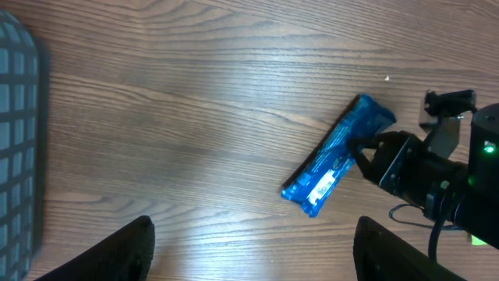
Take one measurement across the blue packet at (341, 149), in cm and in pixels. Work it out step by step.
Physical size ~ 19.0 cm
Opposite edges: (297, 202), (379, 105)
Size in pixels = sqrt((379 - 297)**2 + (202 - 105)**2) = 127 px
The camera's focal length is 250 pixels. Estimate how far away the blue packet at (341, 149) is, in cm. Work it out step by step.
Distance from the camera = focal length * physical size / size in pixels = 250 * 19.0 / 127 = 37.4 cm
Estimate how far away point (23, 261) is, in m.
0.307
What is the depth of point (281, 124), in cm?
37.8
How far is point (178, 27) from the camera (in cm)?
33.3
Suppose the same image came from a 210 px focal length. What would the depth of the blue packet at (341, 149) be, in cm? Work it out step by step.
Distance from the camera = focal length * physical size / size in pixels = 210 * 19.0 / 127 = 31.4 cm
